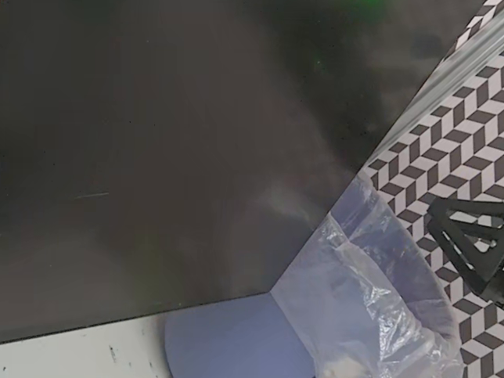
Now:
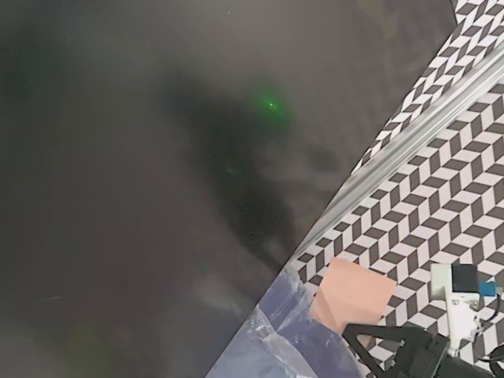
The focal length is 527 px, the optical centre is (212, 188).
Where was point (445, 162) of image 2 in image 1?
out of view
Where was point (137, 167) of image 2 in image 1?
[191, 34]
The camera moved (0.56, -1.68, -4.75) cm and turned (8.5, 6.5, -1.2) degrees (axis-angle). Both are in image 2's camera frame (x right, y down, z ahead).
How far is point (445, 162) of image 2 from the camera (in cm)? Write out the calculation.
Match in image 1: out of view, so can't triangulate
Depth by eye ≈ 83.0 cm
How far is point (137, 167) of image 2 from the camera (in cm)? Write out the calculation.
Match in image 1: (191, 34)
Lens distortion: small, but non-square pixels can throw off triangulation
Depth by eye ≈ 25.9 cm
